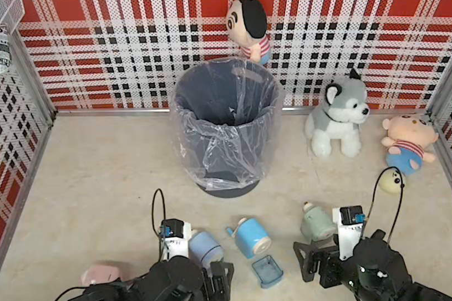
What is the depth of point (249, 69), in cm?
94.7
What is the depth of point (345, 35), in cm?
109.4
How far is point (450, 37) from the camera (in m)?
1.086
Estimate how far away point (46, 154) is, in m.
1.150
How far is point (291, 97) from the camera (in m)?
1.284
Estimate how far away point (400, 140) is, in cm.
108.3
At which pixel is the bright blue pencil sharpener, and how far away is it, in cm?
(253, 235), 90.1 cm
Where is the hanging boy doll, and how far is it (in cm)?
(253, 40), 94.8 cm
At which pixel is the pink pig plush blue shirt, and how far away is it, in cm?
(409, 139), 108.0 cm
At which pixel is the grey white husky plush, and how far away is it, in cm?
(339, 118), 102.6 cm
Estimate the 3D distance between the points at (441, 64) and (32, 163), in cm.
120.8
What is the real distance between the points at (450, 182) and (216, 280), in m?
0.775
